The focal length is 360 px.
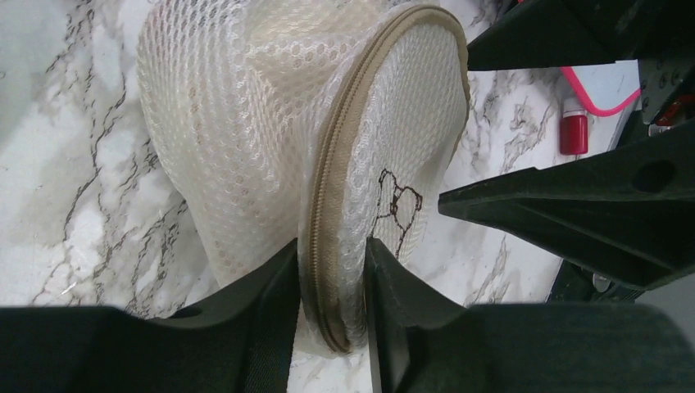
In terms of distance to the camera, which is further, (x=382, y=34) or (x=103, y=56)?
(x=103, y=56)

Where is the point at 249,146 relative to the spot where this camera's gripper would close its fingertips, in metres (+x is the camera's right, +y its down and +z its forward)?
(-0.028, -0.037, -0.026)

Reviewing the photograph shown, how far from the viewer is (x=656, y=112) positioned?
13.9 cm

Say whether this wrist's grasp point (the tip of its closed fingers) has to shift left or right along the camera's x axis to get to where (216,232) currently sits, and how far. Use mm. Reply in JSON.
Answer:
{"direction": "left", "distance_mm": 45}

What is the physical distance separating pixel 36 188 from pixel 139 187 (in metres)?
0.041

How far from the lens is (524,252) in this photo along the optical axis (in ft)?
1.020

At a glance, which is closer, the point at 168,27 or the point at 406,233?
the point at 168,27

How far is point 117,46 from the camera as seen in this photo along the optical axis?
0.571 ft

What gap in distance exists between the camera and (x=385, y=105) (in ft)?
0.387

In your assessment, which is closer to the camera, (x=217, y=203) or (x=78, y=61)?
(x=217, y=203)

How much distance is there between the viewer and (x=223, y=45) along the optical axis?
119 mm

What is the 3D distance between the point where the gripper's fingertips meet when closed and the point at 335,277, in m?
0.039

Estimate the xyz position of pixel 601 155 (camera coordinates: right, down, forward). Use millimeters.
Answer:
(70, -13, 99)

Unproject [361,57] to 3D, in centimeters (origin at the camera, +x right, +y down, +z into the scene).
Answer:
(0.3, -4.5, 11.0)

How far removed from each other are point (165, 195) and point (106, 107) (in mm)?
50

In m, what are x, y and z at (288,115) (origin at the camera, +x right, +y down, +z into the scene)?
(-0.022, -0.031, 0.128)

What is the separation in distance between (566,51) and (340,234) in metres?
0.145

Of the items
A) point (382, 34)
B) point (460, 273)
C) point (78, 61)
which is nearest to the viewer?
point (382, 34)

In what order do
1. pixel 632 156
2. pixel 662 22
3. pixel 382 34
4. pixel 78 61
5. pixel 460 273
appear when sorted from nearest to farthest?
pixel 632 156, pixel 382 34, pixel 662 22, pixel 78 61, pixel 460 273

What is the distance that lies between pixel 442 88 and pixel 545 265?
24.1 centimetres

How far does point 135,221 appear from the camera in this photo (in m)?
0.179

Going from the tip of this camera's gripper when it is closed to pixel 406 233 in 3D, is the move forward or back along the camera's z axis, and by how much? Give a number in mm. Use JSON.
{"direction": "forward", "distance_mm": 36}

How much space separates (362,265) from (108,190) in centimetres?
13.8

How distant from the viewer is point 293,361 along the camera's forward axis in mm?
219

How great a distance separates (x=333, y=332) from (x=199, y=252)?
108mm

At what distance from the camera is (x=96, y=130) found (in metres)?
0.171

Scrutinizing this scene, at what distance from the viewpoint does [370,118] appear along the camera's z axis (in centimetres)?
10.8
